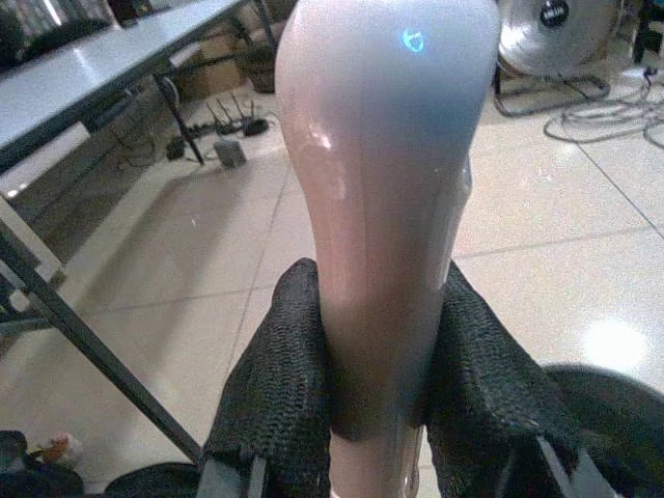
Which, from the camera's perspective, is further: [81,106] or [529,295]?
[529,295]

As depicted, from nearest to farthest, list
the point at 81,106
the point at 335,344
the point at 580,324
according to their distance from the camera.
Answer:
1. the point at 335,344
2. the point at 81,106
3. the point at 580,324

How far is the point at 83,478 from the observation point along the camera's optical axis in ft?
2.829

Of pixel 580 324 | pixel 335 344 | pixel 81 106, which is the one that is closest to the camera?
pixel 335 344

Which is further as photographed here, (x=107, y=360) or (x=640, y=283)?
(x=640, y=283)

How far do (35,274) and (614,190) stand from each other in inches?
48.34

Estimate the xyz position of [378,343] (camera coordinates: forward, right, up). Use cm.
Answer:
(6.2, 0.6, -1.4)

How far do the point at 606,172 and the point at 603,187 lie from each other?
6.6 cm

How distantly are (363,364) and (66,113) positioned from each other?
0.687m

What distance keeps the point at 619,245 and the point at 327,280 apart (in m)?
1.072

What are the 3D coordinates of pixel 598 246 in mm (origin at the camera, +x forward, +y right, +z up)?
(941, 592, 9)

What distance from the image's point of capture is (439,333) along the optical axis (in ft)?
0.238

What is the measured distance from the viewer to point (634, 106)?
1296 millimetres

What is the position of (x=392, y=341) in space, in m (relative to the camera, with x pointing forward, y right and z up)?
(0.063, 0.008, -0.014)

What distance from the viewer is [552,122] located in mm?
1359

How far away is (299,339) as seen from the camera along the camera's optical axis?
66mm

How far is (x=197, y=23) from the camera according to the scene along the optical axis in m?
1.001

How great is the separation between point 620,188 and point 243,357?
1.239 m

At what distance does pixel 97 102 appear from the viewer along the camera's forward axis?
0.642 meters

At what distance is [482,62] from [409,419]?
62mm

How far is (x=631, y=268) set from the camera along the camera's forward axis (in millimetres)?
877

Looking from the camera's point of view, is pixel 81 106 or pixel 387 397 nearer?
pixel 387 397

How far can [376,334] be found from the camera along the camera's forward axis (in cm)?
6.1
